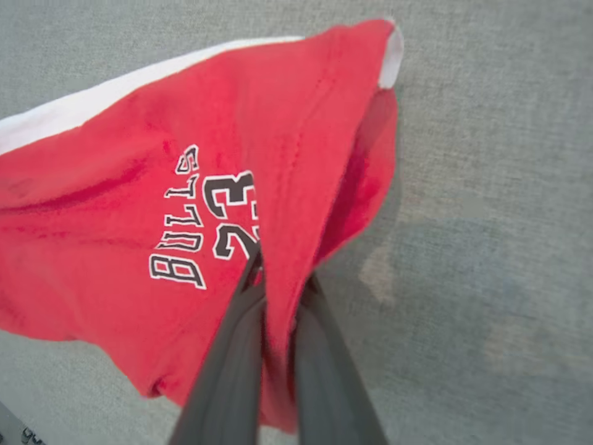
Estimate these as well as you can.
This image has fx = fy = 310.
Prompt: Tell me how far it is between the point at (532, 354) and the point at (225, 34). (Unit: inches) No need to be exact. Answer in JSON.
Response: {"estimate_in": 8}

Prompt: By how much does the camera's distance to the point at (225, 34) exceed its distance to the point at (336, 298), in inches? No need to be exact. Answer in JSON.
Response: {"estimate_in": 1}

Prompt: What is the true 3D distance from the point at (537, 93) to the point at (122, 207), in inches? No need to be exact. Answer in JSON.
Response: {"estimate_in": 7}

Prompt: depth of the point at (532, 354)
(Unit: inches) No need to be exact. Answer in JSON.
Response: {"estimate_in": 5}

